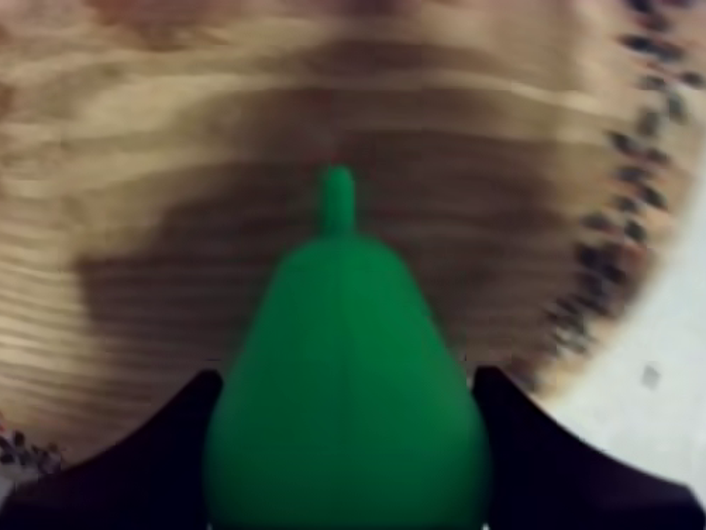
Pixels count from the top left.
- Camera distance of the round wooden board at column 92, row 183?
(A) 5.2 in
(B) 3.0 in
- A
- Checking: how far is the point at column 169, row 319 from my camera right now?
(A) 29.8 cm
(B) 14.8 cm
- B
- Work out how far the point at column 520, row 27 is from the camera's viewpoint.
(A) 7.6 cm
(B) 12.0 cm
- B
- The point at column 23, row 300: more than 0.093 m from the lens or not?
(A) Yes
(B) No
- A
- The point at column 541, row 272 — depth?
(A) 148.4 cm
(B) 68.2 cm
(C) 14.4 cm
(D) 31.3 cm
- C
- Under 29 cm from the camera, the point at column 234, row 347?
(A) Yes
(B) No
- A
